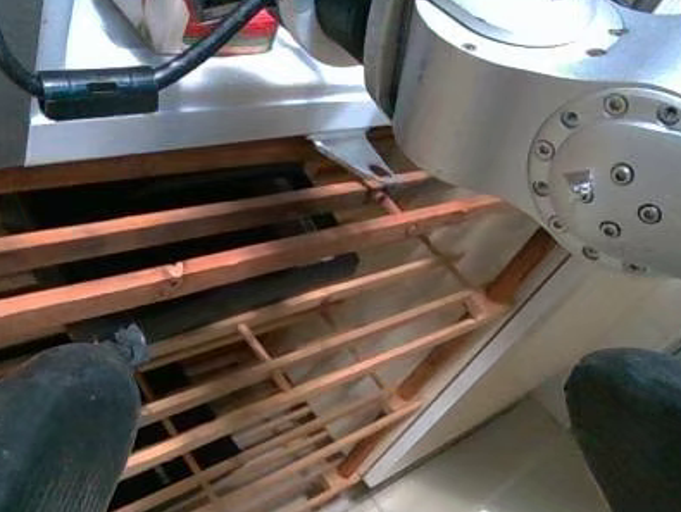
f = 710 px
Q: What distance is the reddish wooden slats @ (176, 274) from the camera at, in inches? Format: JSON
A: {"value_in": 11}
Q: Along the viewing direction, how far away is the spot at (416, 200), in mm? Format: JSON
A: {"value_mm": 417}
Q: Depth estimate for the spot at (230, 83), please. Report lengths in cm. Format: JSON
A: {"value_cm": 32}
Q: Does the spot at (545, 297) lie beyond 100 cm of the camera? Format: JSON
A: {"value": false}
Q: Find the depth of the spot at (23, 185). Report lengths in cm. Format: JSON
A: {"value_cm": 28}
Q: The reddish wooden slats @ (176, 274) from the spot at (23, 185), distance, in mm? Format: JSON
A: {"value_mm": 73}
